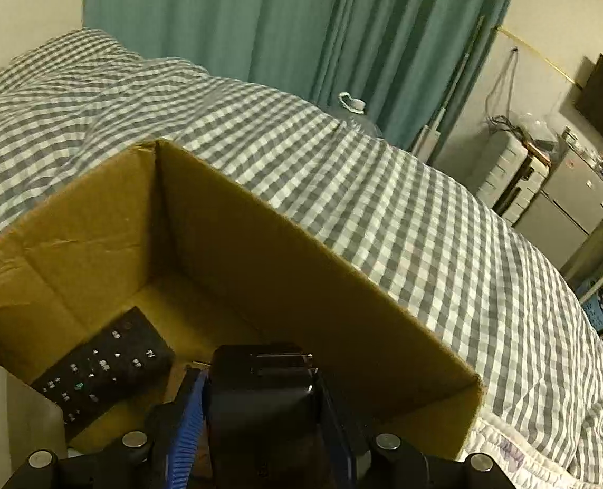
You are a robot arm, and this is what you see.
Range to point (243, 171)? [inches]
~11.6 in
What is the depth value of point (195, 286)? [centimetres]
~20.6 cm
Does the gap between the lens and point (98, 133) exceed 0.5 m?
no
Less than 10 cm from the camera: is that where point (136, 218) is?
no
